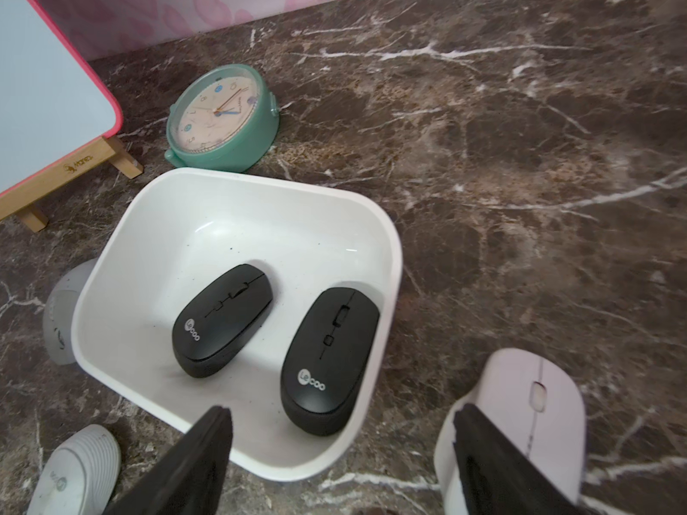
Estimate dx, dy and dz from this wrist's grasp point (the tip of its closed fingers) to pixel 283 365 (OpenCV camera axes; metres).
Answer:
(-0.042, 0.021, 0.111)

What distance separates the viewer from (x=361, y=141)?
0.297 m

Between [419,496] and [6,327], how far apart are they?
0.486 meters

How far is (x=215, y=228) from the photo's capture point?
0.301m

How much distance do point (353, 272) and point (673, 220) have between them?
227 millimetres

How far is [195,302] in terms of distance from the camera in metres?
0.243

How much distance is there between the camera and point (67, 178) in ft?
1.086

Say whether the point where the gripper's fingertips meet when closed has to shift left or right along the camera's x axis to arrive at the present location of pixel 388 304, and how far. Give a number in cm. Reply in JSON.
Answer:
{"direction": "right", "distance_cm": 2.7}

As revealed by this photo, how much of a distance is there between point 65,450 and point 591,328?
404mm

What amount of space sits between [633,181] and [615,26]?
0.156 metres

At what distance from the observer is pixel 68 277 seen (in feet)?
0.934

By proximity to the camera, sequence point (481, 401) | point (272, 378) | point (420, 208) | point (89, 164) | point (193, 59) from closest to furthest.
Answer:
point (481, 401) < point (272, 378) < point (420, 208) < point (89, 164) < point (193, 59)

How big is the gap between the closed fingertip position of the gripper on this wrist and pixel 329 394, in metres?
0.098

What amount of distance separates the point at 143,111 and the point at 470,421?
539 mm

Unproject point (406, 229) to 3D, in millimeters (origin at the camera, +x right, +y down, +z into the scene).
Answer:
(54, -22, 251)

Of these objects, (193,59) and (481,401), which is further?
(193,59)

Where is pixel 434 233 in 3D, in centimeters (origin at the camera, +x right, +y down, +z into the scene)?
(7.6, -1.9, 24.4)

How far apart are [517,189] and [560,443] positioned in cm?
16.8

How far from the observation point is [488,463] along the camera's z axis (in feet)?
0.239

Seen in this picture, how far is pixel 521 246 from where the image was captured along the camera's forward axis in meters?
0.222

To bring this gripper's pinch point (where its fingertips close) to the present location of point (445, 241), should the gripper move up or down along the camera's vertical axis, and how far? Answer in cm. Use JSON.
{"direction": "up", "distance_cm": 6.3}

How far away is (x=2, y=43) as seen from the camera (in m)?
0.276

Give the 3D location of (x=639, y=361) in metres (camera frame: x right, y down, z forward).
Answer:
(0.183, 0.060, 0.182)

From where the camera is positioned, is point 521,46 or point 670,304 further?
point 521,46

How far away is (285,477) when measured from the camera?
0.147 meters

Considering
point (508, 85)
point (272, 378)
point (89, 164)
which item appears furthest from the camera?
point (89, 164)

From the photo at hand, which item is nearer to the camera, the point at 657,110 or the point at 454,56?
the point at 657,110
